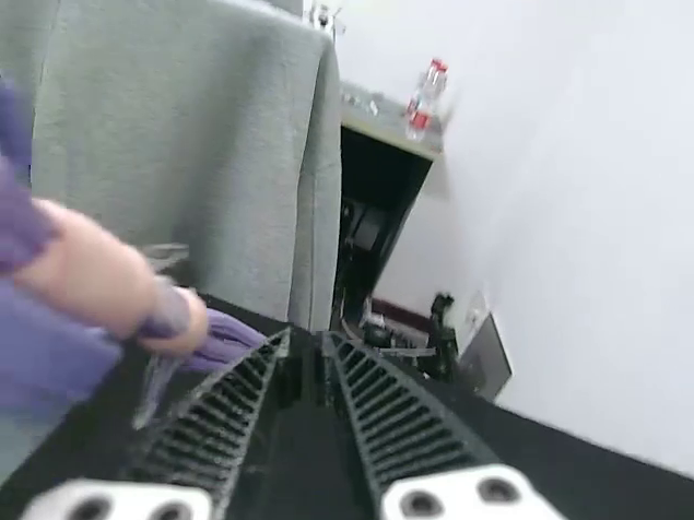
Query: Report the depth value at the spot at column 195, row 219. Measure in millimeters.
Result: 555mm.
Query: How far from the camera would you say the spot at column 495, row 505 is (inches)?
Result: 3in.
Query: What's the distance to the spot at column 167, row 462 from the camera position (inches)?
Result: 3in.
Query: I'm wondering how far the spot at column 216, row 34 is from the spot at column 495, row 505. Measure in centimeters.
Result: 50cm.
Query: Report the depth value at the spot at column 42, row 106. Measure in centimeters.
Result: 47cm.
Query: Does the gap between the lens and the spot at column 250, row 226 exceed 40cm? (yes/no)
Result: Yes.
